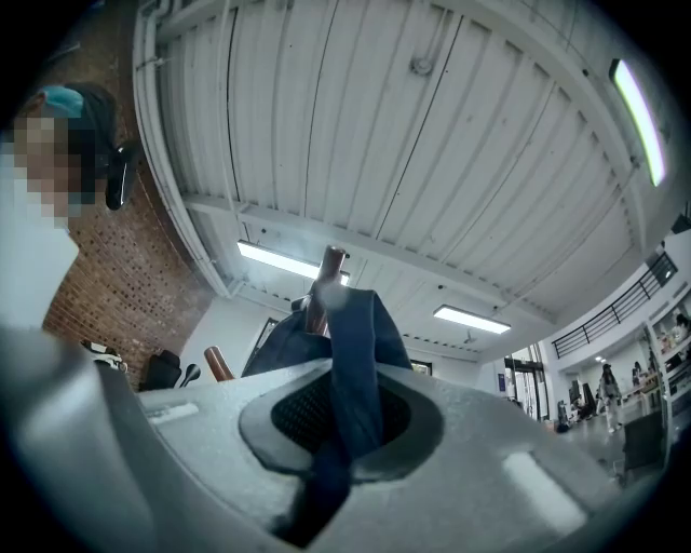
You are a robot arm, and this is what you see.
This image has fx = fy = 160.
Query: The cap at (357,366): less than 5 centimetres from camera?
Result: no
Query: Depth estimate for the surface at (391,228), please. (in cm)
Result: 137
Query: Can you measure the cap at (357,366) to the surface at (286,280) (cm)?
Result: 245
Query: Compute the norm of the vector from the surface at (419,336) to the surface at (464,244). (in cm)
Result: 205
